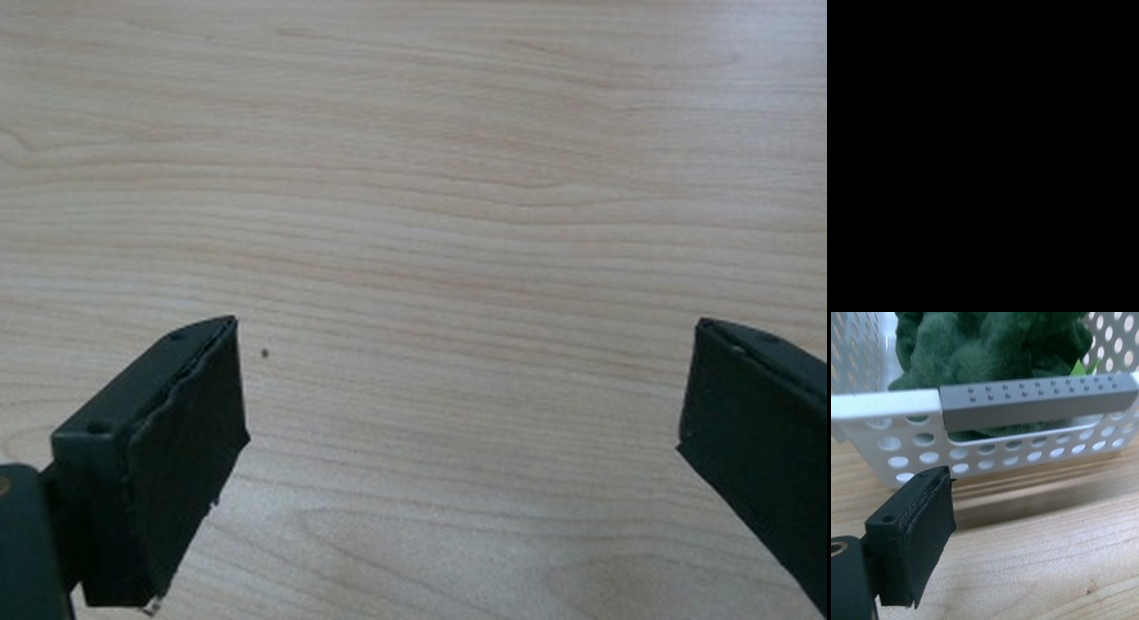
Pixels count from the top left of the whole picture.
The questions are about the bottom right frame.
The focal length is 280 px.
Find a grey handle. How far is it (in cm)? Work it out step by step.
Location: (1039, 402)
Endpoints: (1037, 379), (1042, 420)
Span in the image = √((1042 − 1037)² + (420 − 379)²) = 41 px
Actual span ≈ 1.6 cm
Distance from the camera = focal length × actual span / span in the image = 280 × 1.6 / 41 = 10.9 cm
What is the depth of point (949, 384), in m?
0.142
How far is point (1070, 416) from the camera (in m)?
0.115
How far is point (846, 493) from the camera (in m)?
0.151
